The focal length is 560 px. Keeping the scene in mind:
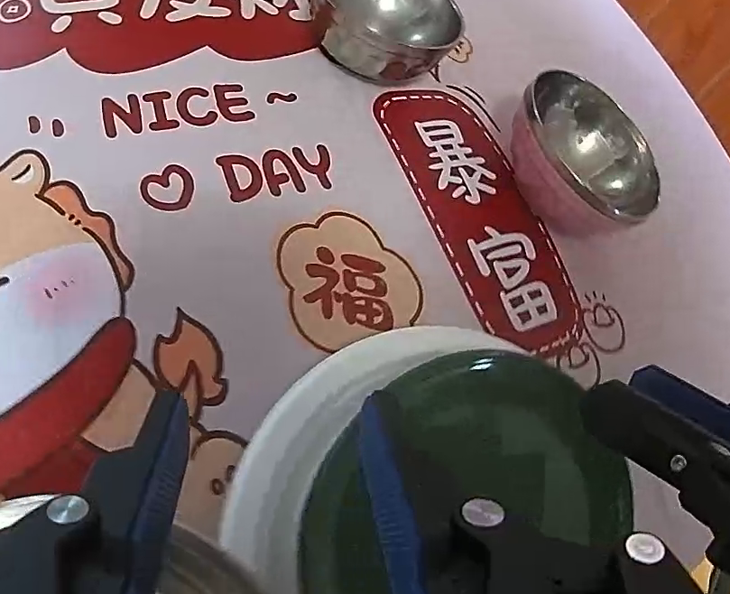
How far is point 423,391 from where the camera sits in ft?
0.79

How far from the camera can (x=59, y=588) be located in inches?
2.24

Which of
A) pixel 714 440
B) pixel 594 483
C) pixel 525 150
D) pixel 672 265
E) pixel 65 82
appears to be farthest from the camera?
pixel 672 265

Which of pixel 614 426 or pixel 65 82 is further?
pixel 65 82

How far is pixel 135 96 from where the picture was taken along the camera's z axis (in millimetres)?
299

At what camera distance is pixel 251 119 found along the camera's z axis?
1.063ft

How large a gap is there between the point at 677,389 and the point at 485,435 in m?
0.09

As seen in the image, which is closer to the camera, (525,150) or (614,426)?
(614,426)

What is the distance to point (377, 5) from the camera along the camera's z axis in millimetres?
369

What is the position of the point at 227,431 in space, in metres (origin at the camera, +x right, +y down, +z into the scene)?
(-0.061, 0.063, 0.244)

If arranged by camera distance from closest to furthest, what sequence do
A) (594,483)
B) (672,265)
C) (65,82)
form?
1. (594,483)
2. (65,82)
3. (672,265)

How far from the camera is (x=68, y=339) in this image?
23.0cm

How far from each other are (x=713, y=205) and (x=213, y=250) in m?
0.53

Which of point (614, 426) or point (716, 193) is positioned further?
point (716, 193)

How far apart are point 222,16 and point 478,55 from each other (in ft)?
0.74

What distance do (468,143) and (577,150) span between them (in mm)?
82

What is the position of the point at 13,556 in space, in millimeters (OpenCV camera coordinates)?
(-47, 38, 60)

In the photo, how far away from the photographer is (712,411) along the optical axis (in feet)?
0.60

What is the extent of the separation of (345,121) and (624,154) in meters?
0.21

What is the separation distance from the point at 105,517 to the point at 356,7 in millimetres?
372

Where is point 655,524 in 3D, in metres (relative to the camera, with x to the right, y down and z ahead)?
(0.204, 0.154, 0.319)

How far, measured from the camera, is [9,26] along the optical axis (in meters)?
0.28

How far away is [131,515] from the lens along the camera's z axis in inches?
3.02
